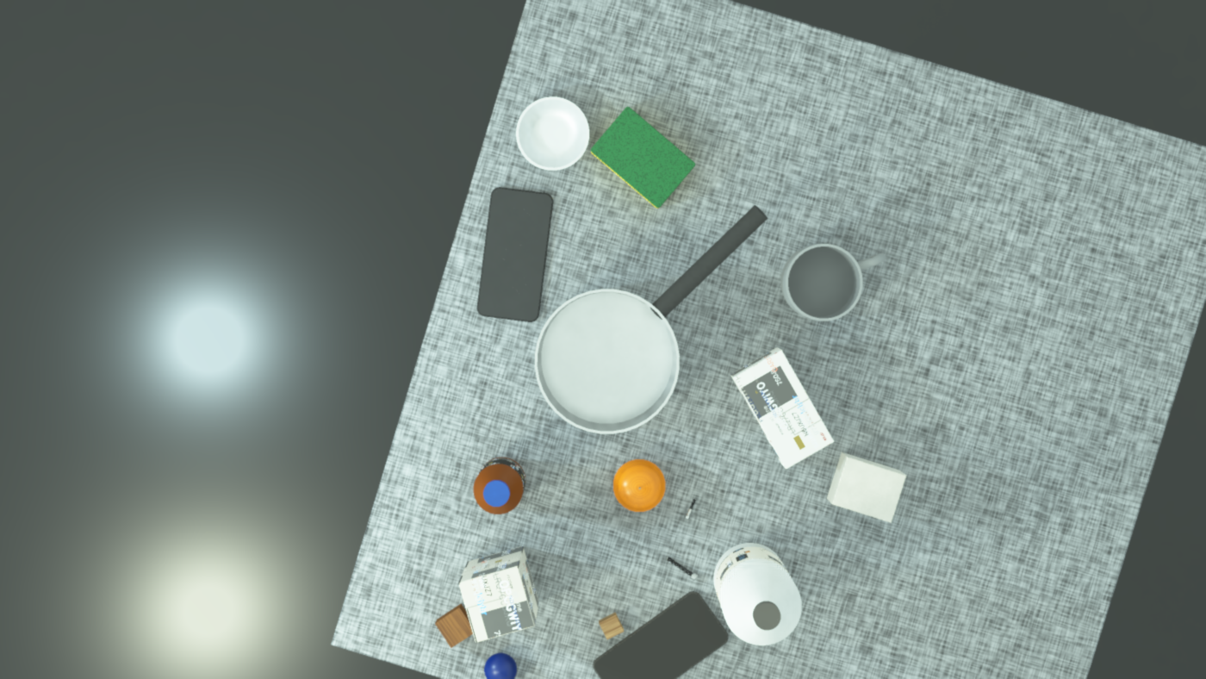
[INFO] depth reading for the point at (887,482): 9.6 ft.
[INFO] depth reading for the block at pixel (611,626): 9.8 ft.
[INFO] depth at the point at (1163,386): 9.8 ft.
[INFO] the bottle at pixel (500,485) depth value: 9.3 ft.
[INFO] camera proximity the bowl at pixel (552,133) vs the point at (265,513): The bowl at pixel (552,133).
